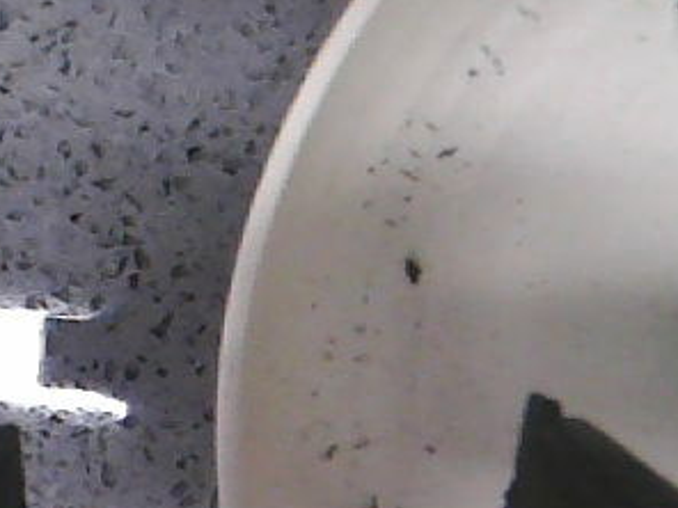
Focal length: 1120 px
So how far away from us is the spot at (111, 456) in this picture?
17.4 cm or so.
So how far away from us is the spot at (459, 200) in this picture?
16.7 cm or so.
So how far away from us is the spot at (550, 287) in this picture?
16.9 cm or so.
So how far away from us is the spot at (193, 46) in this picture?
16.8 cm or so.
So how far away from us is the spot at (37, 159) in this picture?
16.9 cm or so.
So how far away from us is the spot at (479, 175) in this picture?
16.7 cm or so.
